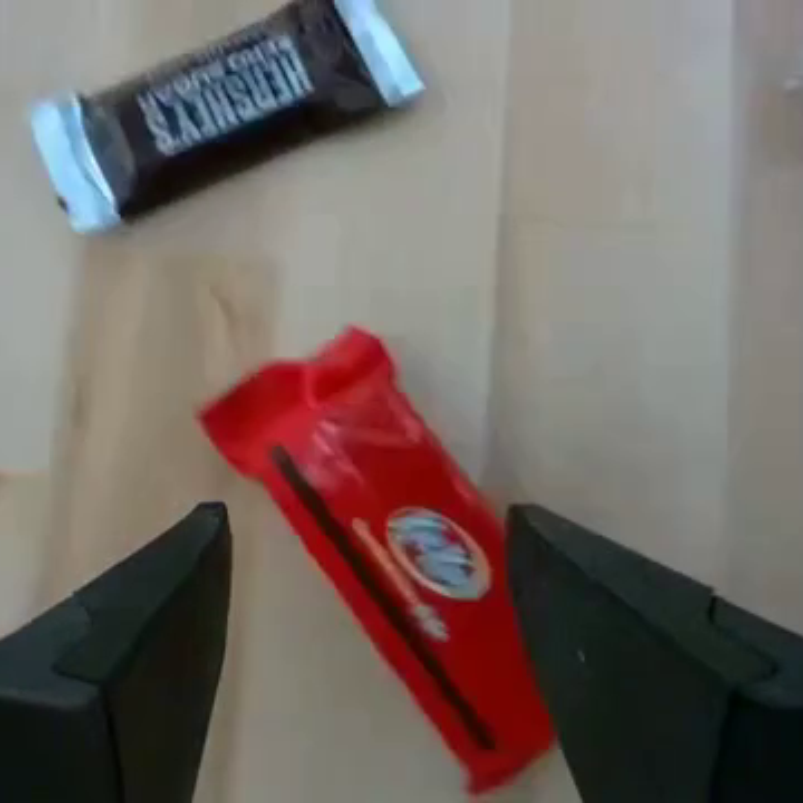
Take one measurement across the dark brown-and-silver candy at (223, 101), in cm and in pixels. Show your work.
Real span ≈ 2.7 cm
Edges: (201, 48), (250, 163)
Span in the image = √((250 - 201)² + (163 - 48)²) = 125 px
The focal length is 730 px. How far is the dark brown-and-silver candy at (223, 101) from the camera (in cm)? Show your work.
Depth = focal length · real span / span in the image = 730 · 2.7 / 125 = 15.8 cm
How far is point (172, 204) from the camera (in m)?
0.152
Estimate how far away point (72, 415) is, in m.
0.148
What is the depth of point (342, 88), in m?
0.146
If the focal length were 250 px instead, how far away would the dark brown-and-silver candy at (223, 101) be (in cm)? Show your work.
Depth = focal length · real span / span in the image = 250 · 2.7 / 125 = 5.4 cm
